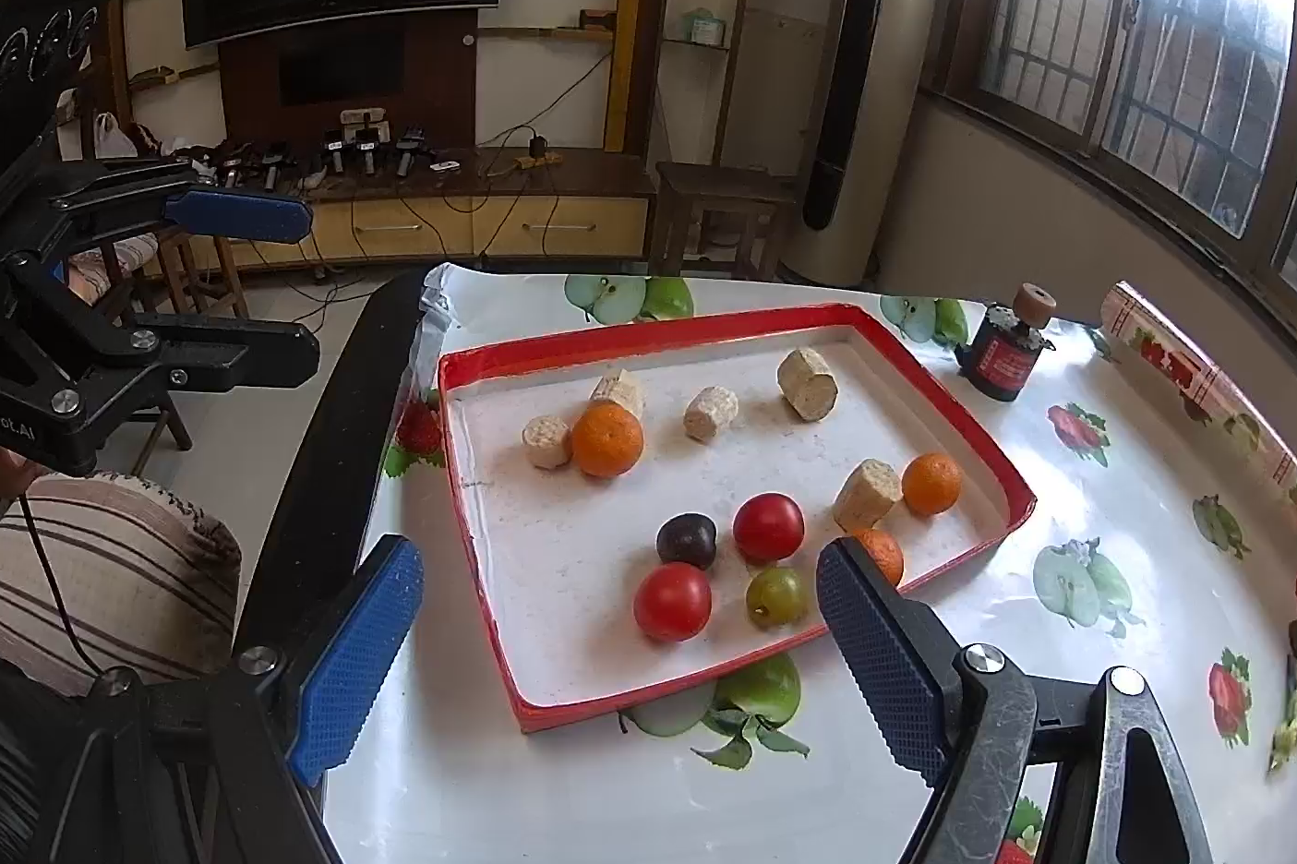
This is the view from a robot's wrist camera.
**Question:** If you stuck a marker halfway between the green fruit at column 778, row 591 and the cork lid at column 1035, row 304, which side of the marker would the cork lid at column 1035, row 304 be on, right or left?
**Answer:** right

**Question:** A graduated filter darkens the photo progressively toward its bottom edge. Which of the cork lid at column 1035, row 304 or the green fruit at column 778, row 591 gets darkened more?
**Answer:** the green fruit

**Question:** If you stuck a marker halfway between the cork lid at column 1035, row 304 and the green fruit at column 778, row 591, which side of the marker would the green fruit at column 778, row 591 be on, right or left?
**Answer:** left

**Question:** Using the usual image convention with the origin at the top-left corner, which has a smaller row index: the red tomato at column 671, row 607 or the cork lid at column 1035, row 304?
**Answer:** the cork lid

